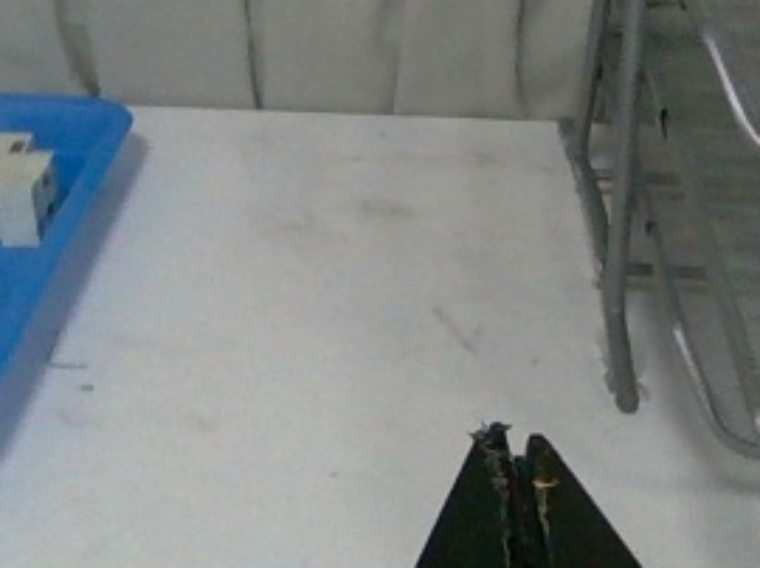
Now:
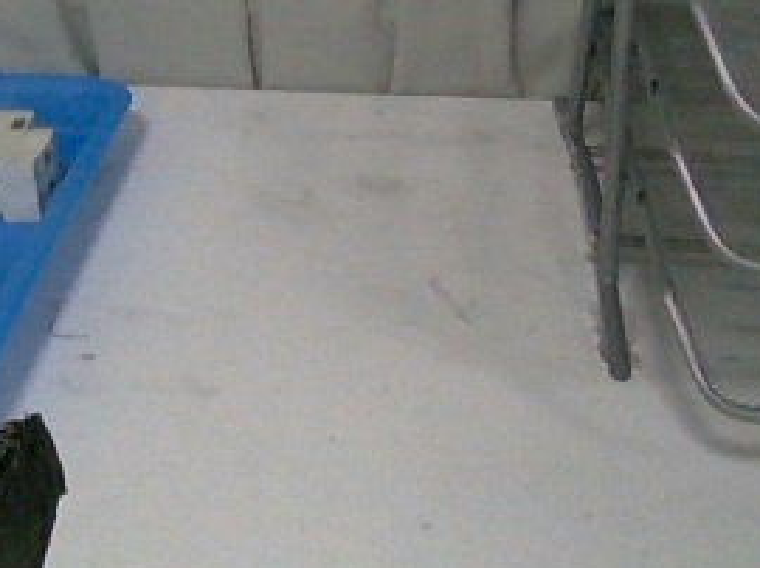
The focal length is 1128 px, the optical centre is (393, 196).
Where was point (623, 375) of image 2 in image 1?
[631, 407]
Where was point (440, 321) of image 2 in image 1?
[445, 352]
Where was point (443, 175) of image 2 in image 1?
[447, 200]
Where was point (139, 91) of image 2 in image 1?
[140, 112]
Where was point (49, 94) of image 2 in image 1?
[48, 115]
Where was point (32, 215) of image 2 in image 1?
[30, 240]
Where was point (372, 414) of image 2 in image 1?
[376, 449]
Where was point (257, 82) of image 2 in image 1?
[259, 103]
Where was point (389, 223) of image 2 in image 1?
[393, 249]
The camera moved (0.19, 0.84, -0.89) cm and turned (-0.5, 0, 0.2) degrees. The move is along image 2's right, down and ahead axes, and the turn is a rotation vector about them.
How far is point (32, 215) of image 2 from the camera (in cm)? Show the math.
Same point in image 1: (30, 240)
Lens distortion: small
Corrected for the turn = (30, 240) rotated by (0.5, 0, -0.2) degrees = (30, 231)
Parallax in y = 231 - 215 = 16 px
Pixels from centre = 231 - 196 = 35 px
Depth = (focal length * move down - pixels from centre * move ahead) / parallax = (1128 * 0.84 - 35 * (-0.89)) / 16 = (947.52 - (-31.15)) / 16 = 978.67 / 16 = 61.2 cm
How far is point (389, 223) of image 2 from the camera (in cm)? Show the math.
Same point in image 1: (393, 249)
Lens distortion: small
Corrected for the turn = (393, 249) rotated by (0.5, 0, -0.2) degrees = (393, 239)
Parallax in y = 239 - 223 = 16 px
Pixels from centre = 239 - 196 = 43 px
Depth = (focal length * move down - pixels from centre * move ahead) / parallax = (1128 * 0.84 - 43 * (-0.89)) / 16 = (947.52 - (-38.27)) / 16 = 985.79 / 16 = 61.6 cm
